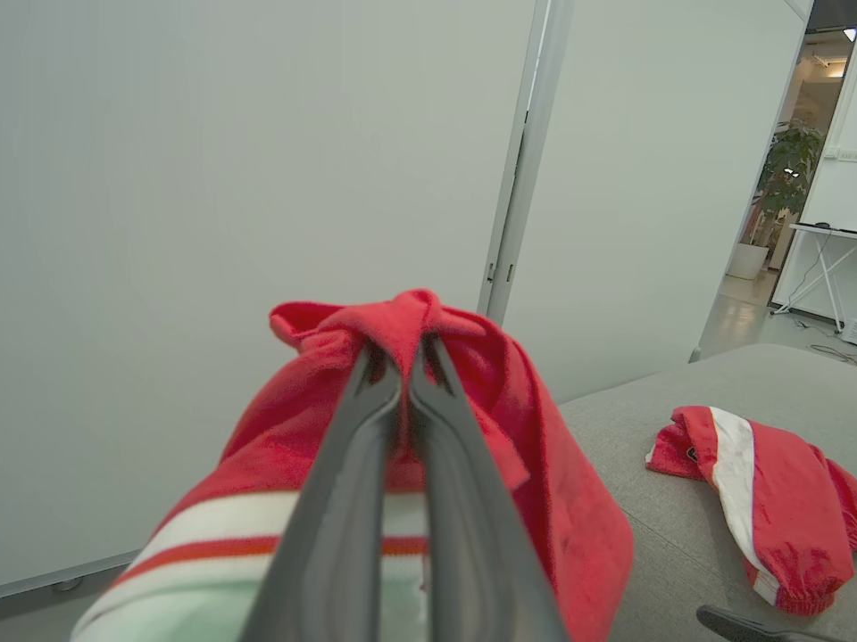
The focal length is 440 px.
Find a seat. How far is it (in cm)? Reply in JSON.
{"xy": [757, 374], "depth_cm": 82.2}
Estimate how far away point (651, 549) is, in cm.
41.9
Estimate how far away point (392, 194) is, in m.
0.638
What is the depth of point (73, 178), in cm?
42.7
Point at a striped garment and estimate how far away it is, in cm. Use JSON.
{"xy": [783, 491], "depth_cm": 38.7}
